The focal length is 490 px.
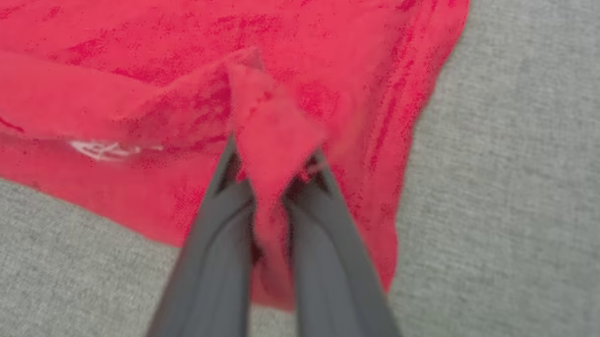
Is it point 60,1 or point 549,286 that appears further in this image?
point 60,1

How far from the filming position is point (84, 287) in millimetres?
162

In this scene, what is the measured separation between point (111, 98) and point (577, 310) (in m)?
0.161

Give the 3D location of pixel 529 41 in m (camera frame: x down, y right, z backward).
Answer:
(-0.047, 0.085, -0.177)

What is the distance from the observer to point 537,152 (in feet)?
0.541

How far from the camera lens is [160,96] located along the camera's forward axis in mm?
155

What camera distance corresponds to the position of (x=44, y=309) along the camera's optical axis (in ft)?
0.530

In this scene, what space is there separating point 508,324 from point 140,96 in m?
0.135

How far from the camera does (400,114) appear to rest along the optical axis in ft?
0.551

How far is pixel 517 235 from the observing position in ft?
0.519

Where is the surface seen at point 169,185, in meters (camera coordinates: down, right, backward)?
(0.005, -0.044, -0.163)

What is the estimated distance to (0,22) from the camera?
19.0 cm

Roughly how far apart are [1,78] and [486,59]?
18.1 centimetres

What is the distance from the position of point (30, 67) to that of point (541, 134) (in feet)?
0.610

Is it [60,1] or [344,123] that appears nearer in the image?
[344,123]

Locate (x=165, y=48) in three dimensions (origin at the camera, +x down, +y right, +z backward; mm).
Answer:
(-46, -52, -179)

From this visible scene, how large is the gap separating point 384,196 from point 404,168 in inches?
0.50

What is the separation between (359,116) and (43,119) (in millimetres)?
111

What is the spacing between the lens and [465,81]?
0.567 ft

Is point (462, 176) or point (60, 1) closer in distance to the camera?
point (462, 176)

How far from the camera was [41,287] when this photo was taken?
0.535 feet
